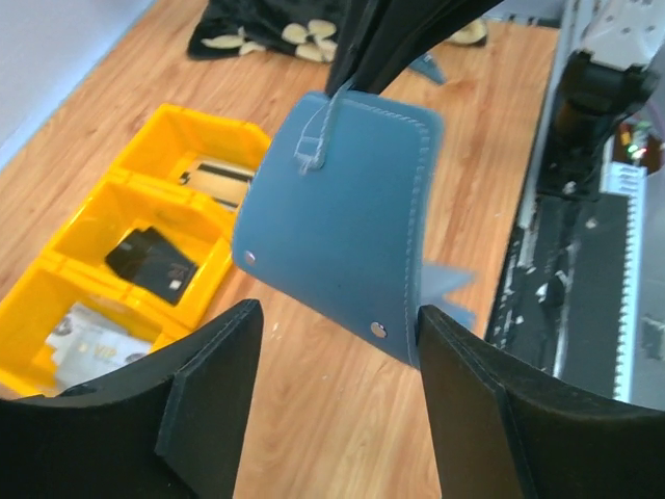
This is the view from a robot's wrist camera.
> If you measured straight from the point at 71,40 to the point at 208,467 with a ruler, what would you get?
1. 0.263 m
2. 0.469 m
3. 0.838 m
3.
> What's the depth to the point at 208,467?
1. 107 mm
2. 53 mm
1.
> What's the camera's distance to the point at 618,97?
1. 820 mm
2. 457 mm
2.
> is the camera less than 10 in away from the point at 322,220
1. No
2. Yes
2.
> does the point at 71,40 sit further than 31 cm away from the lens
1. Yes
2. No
1.
